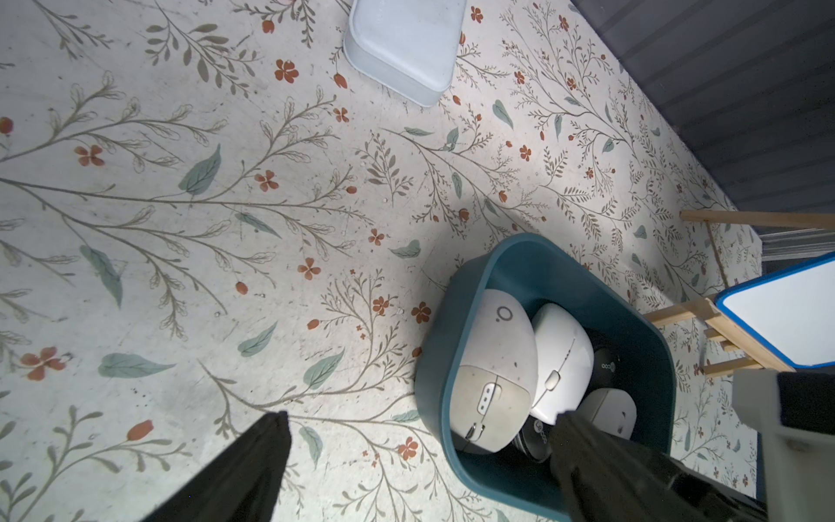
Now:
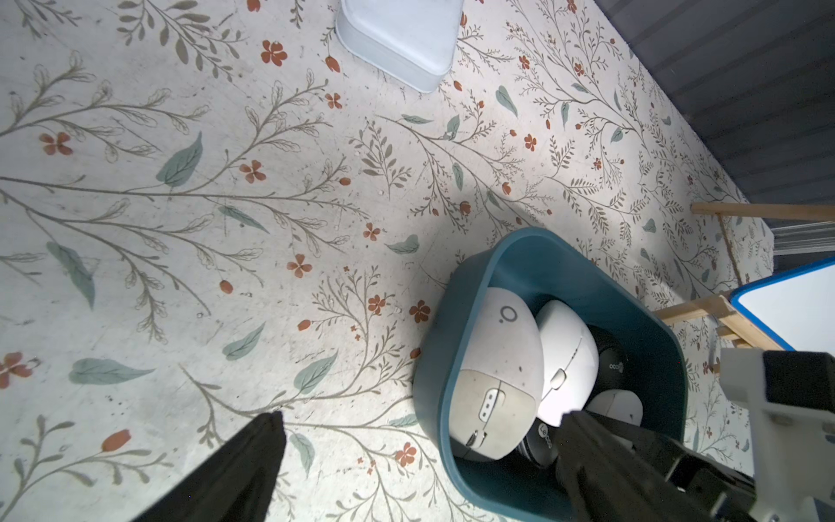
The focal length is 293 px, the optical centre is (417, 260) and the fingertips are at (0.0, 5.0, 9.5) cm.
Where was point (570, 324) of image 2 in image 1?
[564, 325]
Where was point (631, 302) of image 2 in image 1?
[623, 306]
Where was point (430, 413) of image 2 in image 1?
[431, 408]
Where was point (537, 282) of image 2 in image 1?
[533, 286]
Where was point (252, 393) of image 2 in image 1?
[265, 388]
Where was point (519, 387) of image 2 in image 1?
[514, 382]
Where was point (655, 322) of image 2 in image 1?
[646, 325]
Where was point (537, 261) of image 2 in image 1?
[532, 266]
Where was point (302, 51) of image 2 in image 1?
[312, 69]
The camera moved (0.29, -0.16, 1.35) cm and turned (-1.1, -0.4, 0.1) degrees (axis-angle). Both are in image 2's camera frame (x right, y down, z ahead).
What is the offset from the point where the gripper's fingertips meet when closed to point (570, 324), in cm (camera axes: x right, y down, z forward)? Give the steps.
Match in image 1: (564, 325)
Lens distortion: small
Corrected for the turn = (564, 325) rotated by (1.1, 0.4, -0.1) degrees = (566, 319)
Shift in y = 319 − 324 = -5 px, too small to triangulate
Depth ≈ 24.0 cm
Right of the camera ≈ 12.5 cm
Down from the camera ≈ 4.9 cm
Offset = (right, down, depth) − fingertips = (12.5, 4.9, 24.0) − (0.0, 5.0, 9.5) = (12.5, -0.1, 14.5) cm
Would the fingertips close on that exact spot? no
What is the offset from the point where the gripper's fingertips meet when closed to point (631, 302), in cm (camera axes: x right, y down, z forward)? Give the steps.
Match in image 1: (623, 306)
Lens distortion: small
Corrected for the turn = (623, 306) rotated by (1.1, 0.4, -0.1) degrees = (626, 300)
Shift in x = 626 − 631 = -5 px, too small to triangulate
Depth ≈ 23.8 cm
Right of the camera ≈ 17.4 cm
Down from the camera ≈ 3.2 cm
Offset = (right, down, depth) − fingertips = (17.4, 3.2, 23.8) − (0.0, 5.0, 9.5) = (17.4, -1.8, 14.3) cm
Would the fingertips close on that exact spot? no
